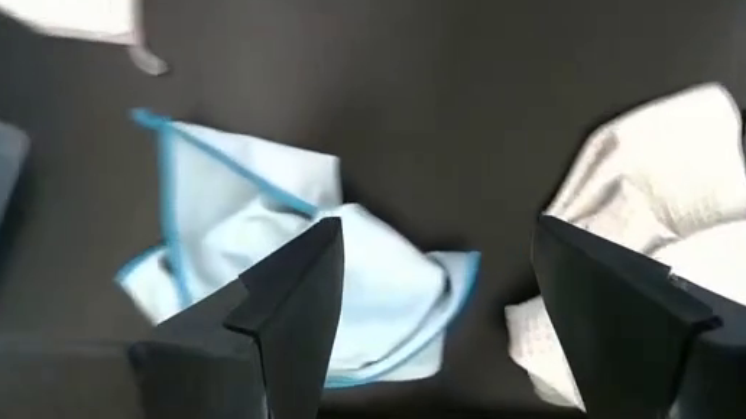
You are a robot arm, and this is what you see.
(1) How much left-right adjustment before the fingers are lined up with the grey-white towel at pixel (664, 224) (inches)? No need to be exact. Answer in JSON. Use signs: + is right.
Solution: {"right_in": 7}
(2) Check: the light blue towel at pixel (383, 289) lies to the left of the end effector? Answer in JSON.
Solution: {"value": true}
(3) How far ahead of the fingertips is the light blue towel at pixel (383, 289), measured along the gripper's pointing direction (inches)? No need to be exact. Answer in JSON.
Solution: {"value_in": 5}
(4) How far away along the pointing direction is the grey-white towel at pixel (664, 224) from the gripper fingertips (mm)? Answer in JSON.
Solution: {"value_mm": 207}
